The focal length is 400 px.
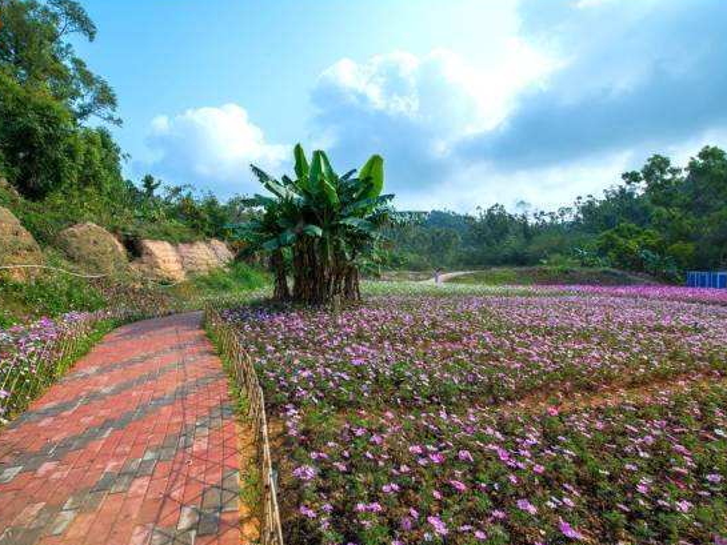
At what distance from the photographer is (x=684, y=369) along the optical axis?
6.99 m

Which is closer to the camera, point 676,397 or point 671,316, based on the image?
point 676,397

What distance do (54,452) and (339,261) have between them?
8.53 meters

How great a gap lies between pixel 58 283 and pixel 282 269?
648cm

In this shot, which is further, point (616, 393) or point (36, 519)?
point (616, 393)

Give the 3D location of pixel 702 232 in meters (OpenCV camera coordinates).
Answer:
(25.44, -3.01, 31.10)

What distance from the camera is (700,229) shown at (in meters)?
31.5

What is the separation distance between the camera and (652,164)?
47.5 meters

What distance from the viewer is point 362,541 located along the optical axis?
2702 millimetres

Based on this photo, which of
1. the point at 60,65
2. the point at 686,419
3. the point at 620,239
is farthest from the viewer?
the point at 620,239

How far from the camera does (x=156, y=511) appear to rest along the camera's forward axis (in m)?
2.95

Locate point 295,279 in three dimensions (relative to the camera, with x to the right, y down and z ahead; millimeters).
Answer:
(-2092, 206, 11977)

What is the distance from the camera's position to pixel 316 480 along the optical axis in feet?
10.7

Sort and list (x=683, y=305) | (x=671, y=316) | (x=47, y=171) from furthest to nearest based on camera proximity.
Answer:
(x=47, y=171), (x=683, y=305), (x=671, y=316)

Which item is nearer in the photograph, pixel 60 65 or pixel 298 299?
pixel 298 299

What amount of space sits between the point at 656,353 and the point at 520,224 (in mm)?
56579

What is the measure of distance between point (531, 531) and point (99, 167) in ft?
80.6

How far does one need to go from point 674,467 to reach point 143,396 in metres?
6.11

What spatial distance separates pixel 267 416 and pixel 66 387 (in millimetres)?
3444

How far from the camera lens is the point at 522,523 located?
304cm

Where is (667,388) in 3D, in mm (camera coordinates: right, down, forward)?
(4639, 1778, 6290)

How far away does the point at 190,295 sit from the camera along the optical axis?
58.1 ft

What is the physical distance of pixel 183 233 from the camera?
2137 centimetres
